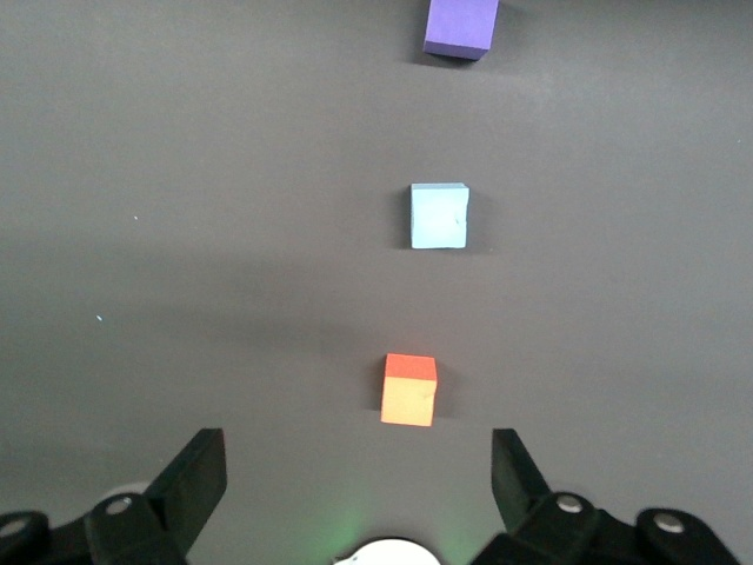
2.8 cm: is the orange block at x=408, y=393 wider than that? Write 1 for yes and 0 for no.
1
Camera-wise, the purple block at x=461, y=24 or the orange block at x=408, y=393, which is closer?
the purple block
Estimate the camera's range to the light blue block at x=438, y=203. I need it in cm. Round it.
about 47 cm
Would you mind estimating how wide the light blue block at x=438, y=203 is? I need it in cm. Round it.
about 6 cm
